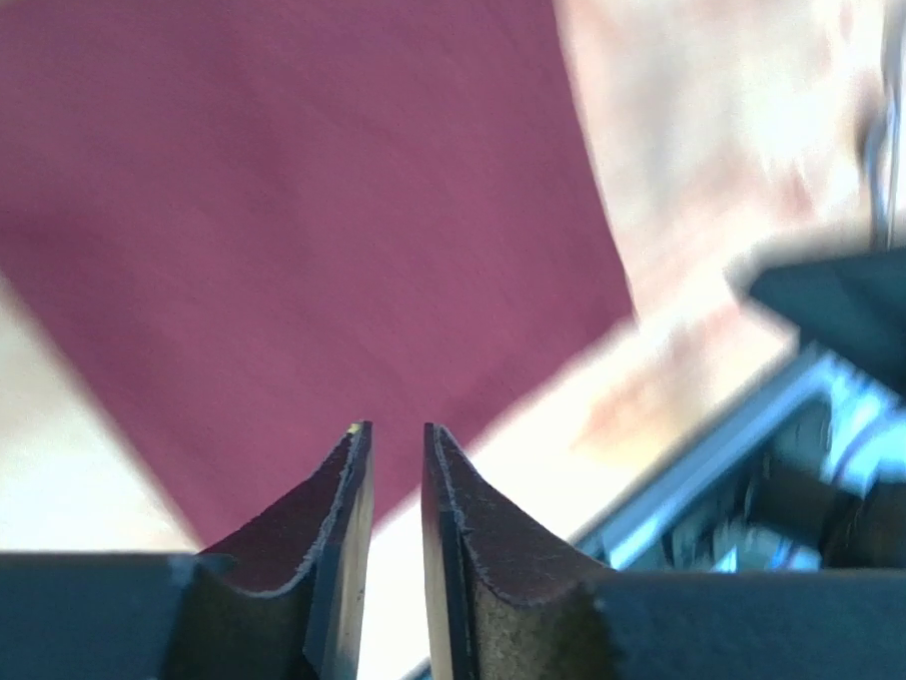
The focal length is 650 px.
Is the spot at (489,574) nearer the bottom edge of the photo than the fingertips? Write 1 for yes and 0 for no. 1
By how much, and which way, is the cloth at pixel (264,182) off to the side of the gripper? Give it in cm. left 5.1 centimetres
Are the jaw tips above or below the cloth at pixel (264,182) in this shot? below
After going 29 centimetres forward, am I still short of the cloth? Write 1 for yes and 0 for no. 0
